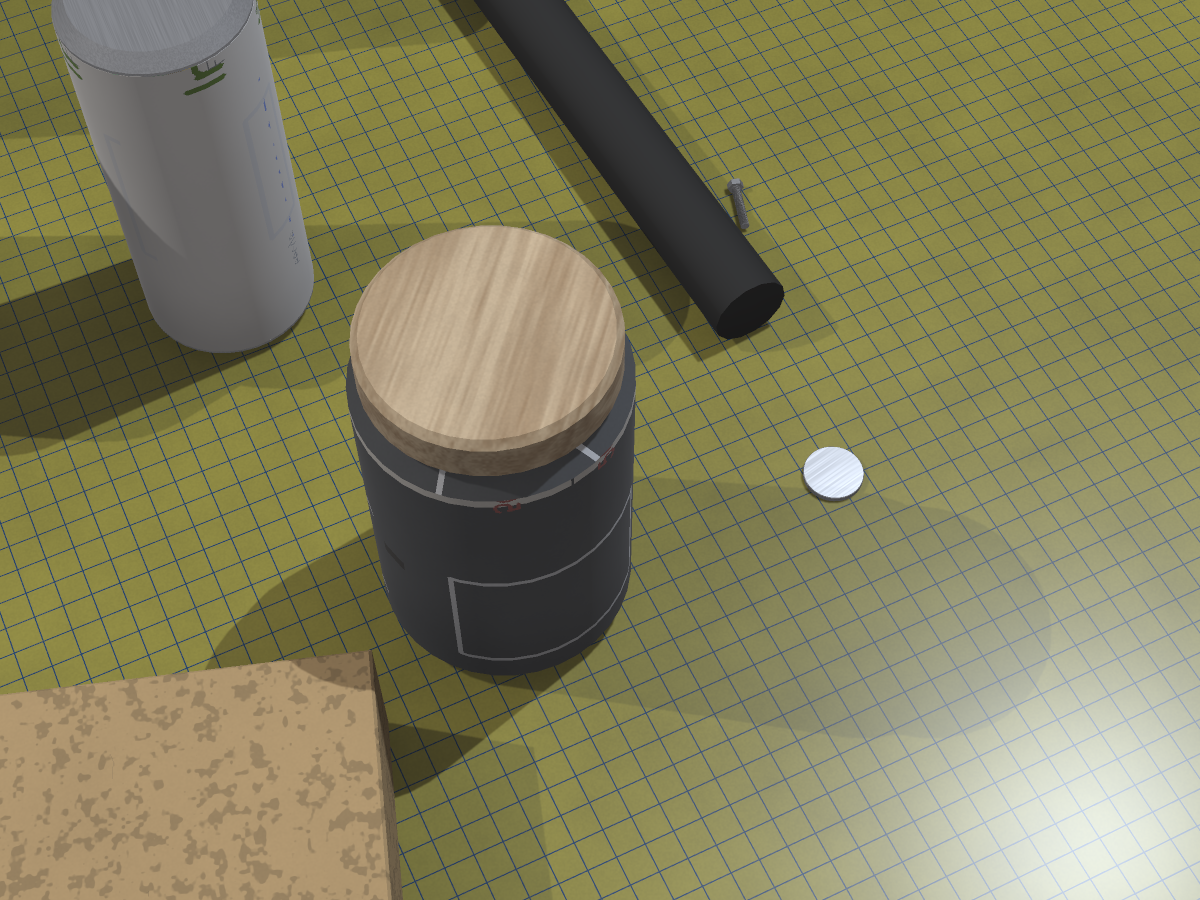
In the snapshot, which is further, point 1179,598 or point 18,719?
point 1179,598

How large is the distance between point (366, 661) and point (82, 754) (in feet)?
0.244

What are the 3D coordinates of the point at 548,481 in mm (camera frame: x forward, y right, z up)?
(461, -12, -8)

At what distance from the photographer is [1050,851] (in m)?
0.522

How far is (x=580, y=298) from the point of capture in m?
0.466

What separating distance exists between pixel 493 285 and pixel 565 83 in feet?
0.614

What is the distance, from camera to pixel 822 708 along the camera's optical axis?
54.4cm

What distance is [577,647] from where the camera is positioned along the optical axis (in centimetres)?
54.2

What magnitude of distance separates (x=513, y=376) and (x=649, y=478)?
0.136 metres

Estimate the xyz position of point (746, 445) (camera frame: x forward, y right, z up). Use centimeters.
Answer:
(58.9, 4.5, 0.1)

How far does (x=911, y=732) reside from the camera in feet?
1.772

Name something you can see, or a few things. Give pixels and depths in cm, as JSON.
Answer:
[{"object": "coin", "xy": [833, 473], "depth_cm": 58.2}, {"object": "bolt", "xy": [739, 201], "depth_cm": 63.5}]

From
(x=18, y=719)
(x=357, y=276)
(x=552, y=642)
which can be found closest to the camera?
(x=18, y=719)

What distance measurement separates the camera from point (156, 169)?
0.528 metres

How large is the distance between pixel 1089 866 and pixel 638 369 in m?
0.200

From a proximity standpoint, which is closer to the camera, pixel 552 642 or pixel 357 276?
pixel 552 642

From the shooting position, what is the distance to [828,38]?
2.222 feet

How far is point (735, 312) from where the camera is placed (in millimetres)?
595
